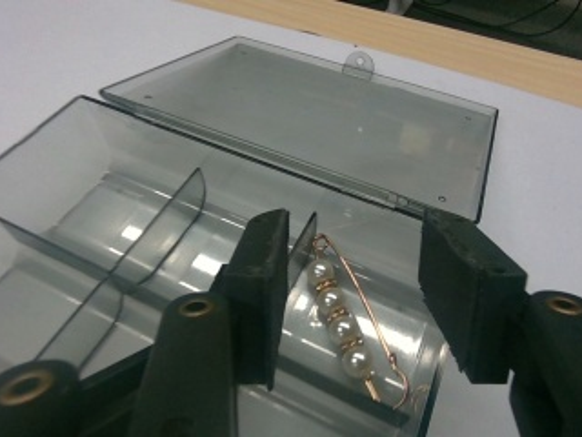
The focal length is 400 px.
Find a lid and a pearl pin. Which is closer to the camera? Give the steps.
Lid: pixel (299, 119), depth ≈ 23.3 cm
Pearl pin: pixel (339, 319), depth ≈ 16.1 cm
Comparison: 16.1 < 23.3
Closer to the camera: pearl pin
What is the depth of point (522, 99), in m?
0.257
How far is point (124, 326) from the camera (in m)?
0.161
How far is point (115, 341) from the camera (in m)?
0.158
